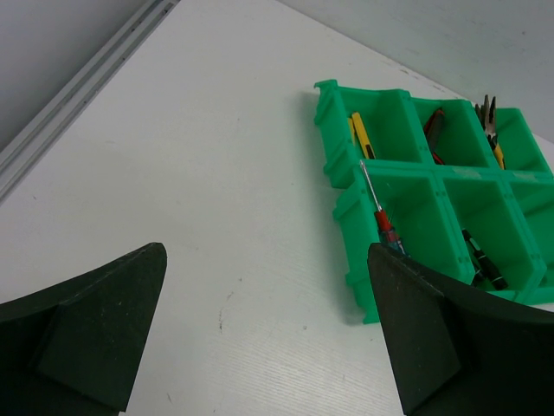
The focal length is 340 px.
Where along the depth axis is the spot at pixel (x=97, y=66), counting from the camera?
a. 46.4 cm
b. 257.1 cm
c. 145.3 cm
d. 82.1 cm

a.

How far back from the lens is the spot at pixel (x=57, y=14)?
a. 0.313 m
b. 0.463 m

b.

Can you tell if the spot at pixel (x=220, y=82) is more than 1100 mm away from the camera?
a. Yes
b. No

b.

